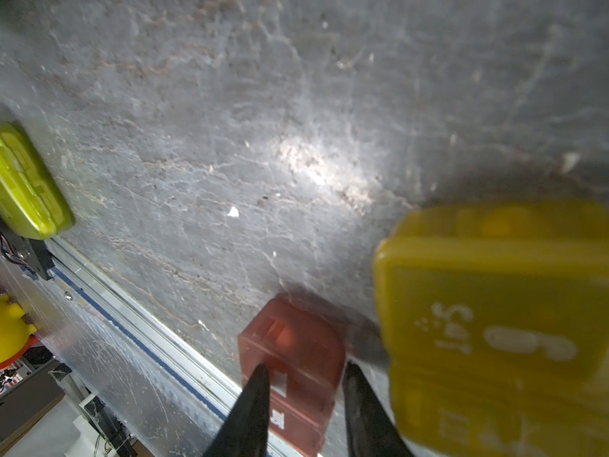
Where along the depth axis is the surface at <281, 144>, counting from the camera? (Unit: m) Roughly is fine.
About 0.08 m
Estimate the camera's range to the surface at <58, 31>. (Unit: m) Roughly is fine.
About 0.10 m
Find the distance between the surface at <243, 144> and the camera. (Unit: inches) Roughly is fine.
About 3 in
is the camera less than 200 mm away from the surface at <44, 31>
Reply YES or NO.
YES
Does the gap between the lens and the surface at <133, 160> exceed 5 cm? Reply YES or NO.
YES
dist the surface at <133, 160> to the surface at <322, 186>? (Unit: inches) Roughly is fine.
About 4 in
